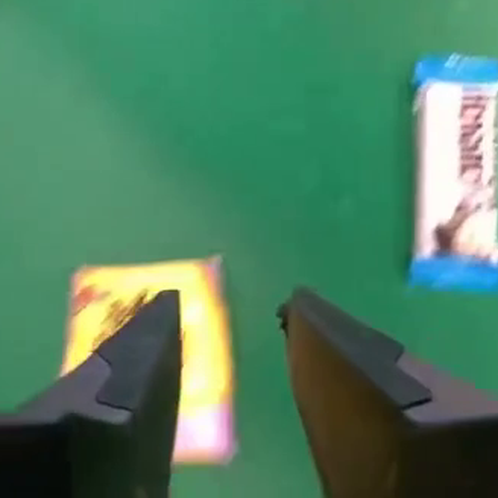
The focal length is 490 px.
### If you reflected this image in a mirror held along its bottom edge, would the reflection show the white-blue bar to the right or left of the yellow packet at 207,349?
Right.

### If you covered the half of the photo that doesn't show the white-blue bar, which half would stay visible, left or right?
Right.

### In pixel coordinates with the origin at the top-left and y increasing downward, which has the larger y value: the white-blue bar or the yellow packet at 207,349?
The yellow packet.

